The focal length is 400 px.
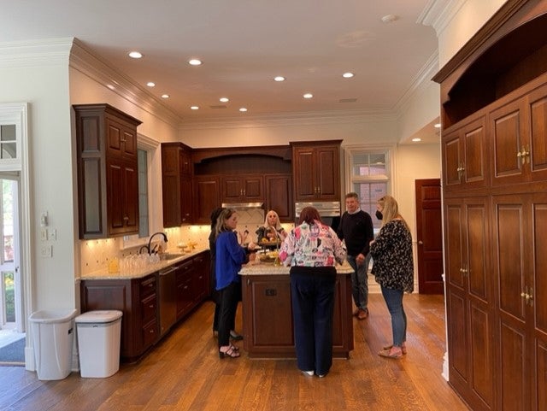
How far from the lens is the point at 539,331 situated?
205 cm

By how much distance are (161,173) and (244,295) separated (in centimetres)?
314

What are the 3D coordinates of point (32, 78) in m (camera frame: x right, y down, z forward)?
(-2.38, -1.25, 3.95)

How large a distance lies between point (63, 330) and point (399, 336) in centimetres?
321

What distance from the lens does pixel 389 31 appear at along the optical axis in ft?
12.6

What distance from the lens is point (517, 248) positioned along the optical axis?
226 cm

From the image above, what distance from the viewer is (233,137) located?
7230 millimetres

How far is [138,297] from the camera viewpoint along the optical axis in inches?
157

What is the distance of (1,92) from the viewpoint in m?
3.97

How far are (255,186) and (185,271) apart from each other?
215cm

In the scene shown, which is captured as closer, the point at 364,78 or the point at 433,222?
the point at 364,78

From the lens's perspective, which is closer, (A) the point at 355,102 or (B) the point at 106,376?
(B) the point at 106,376

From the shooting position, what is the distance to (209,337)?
15.8 feet

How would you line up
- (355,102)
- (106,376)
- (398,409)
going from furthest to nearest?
1. (355,102)
2. (106,376)
3. (398,409)

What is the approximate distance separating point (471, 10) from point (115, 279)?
151 inches

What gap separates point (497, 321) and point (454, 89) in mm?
1739

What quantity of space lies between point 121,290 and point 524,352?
132 inches

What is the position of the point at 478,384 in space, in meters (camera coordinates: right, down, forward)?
(1.41, 1.24, 2.77)

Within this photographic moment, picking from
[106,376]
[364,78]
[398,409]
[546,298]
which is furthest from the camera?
[364,78]

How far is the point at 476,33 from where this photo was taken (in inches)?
99.8

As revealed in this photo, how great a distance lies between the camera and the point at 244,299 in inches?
155

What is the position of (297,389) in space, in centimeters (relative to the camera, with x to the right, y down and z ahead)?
(20, 154, 336)

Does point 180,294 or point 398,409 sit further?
point 180,294
